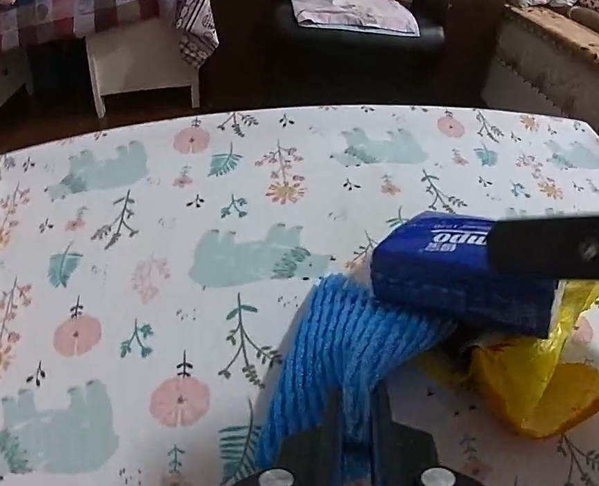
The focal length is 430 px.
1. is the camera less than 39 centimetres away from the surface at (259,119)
yes
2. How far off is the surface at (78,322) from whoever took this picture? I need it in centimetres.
It's 16.6 centimetres away.
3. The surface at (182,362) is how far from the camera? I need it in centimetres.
The surface at (182,362) sits about 15.7 centimetres away.
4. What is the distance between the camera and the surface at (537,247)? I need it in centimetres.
10.8 centimetres from the camera.
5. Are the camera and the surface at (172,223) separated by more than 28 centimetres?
no
